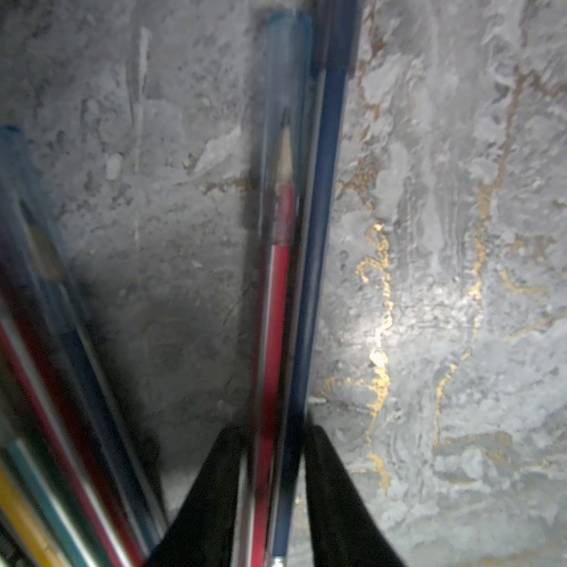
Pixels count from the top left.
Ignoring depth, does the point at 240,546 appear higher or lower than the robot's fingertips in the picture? Lower.
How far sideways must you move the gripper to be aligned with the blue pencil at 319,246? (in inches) Right: 0.4 in.
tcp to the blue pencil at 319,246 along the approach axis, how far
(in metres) About 0.012 m.
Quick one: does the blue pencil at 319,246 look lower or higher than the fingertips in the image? Higher.
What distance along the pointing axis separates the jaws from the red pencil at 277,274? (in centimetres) About 0.9 cm.
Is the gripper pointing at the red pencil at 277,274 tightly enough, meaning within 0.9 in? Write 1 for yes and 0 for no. 0
